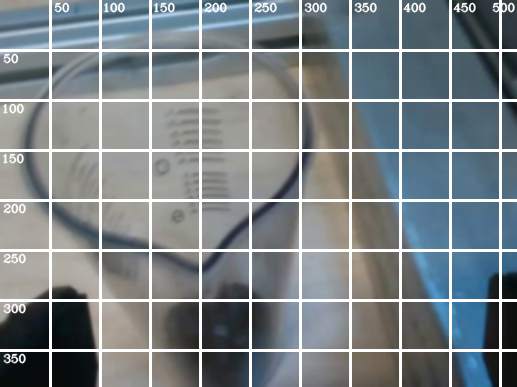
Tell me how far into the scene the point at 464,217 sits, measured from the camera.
6.5 inches.
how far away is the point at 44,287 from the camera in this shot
8.4 inches.
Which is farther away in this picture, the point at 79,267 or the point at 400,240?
The point at 79,267.
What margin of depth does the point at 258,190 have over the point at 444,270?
3.0 inches.
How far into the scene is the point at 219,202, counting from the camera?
8.9 inches.
